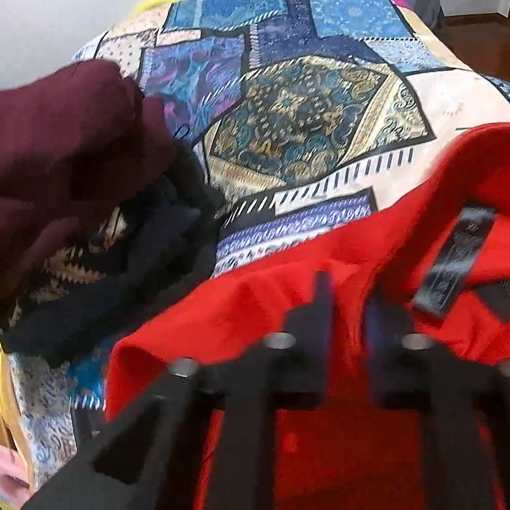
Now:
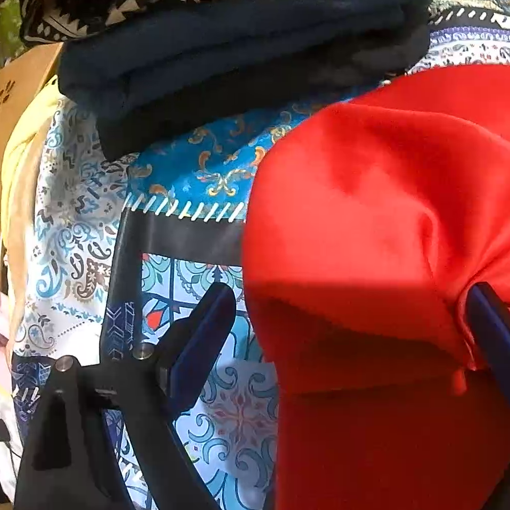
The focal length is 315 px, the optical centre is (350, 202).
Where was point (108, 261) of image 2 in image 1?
[73, 437]
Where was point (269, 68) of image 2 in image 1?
[113, 314]
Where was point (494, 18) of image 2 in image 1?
[273, 202]
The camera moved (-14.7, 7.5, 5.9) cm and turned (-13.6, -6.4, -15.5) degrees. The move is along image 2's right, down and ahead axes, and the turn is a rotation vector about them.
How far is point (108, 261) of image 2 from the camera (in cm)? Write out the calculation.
In image 1: (73, 437)
Lens distortion: too large to triangulate
Depth ≈ 16.7 cm
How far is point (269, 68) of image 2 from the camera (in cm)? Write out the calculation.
In image 1: (113, 314)
Lens distortion: too large to triangulate
Depth ≈ 18.2 cm
